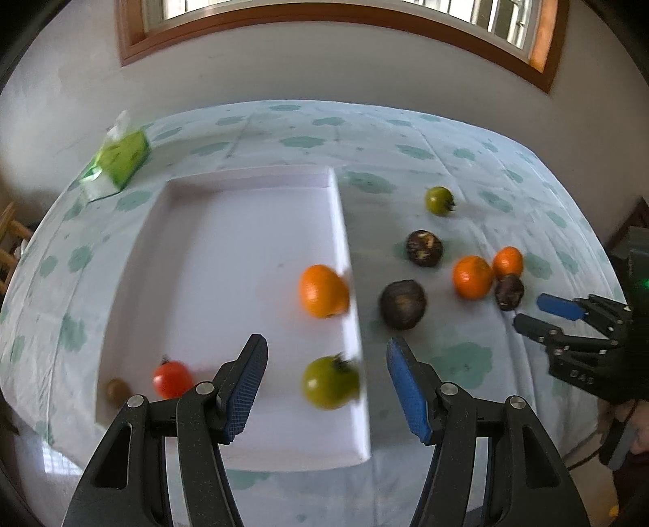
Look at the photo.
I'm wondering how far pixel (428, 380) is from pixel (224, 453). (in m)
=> ~0.152 m
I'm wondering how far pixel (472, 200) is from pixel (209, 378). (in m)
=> ~0.383 m
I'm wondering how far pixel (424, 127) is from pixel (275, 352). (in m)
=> ~0.526 m
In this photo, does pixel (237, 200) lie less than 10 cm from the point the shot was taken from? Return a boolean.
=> False
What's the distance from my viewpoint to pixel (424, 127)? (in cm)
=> 44.3 cm or so.
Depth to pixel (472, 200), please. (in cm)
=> Around 30.6 cm.
